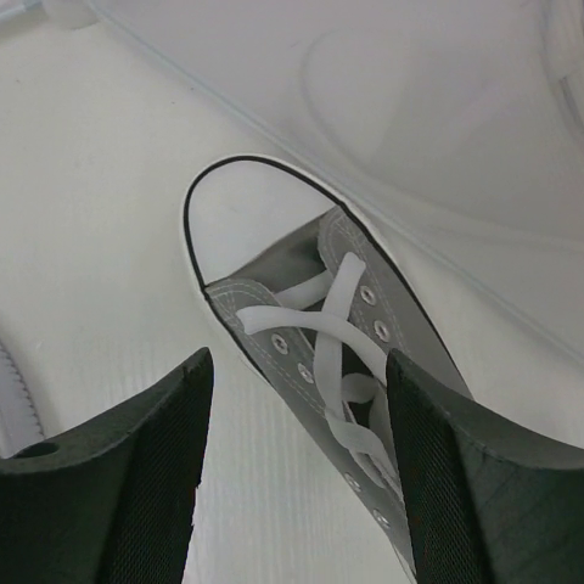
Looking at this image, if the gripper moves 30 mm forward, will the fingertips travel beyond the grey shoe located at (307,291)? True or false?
False

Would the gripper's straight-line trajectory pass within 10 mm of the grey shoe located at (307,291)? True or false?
False

